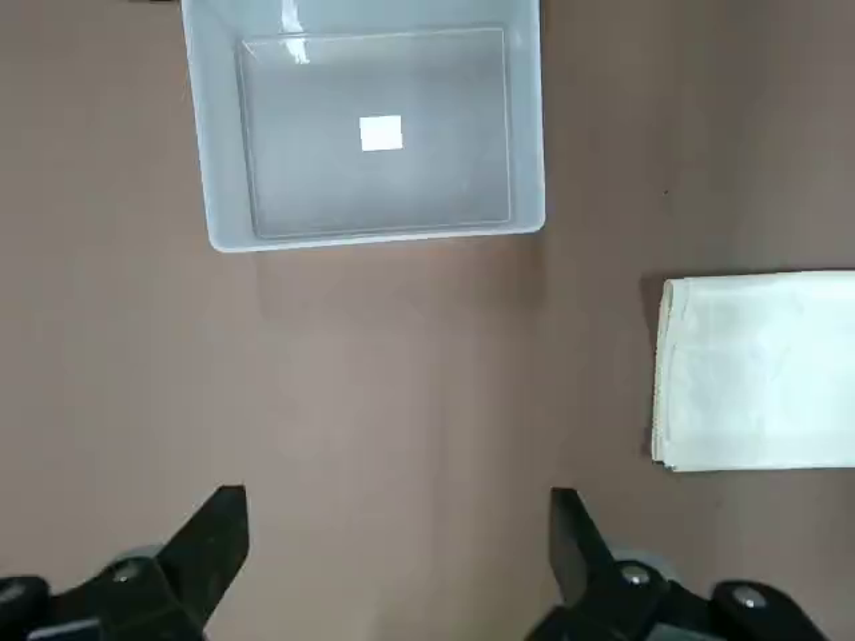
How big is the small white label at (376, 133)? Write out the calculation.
True size: about 4.5 cm
Edge pixels: (361, 134), (401, 132)
Apparent size = sqrt((401 - 361)^2 + (134 - 132)^2) = 40 px
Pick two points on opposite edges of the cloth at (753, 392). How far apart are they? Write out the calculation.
True size: about 23.5 cm
Edge pixels: (753, 275), (753, 468)
Apparent size = 468 - 275 = 193 px
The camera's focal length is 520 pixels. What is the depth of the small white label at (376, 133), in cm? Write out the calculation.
Distance from the camera = focal length * true size / apparent size = 520 * 4.5 / 40 = 58.5 cm
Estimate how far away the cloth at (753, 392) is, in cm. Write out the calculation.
Distance from the camera = focal length * true size / apparent size = 520 * 23.5 / 193 = 63.3 cm
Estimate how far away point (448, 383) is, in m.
0.618
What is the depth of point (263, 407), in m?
0.618
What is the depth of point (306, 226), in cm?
59.3
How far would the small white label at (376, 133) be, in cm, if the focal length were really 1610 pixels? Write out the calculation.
Distance from the camera = focal length * true size / apparent size = 1610 * 4.5 / 40 = 181.1 cm
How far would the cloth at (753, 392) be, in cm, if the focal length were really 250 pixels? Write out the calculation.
Distance from the camera = focal length * true size / apparent size = 250 * 23.5 / 193 = 30.4 cm
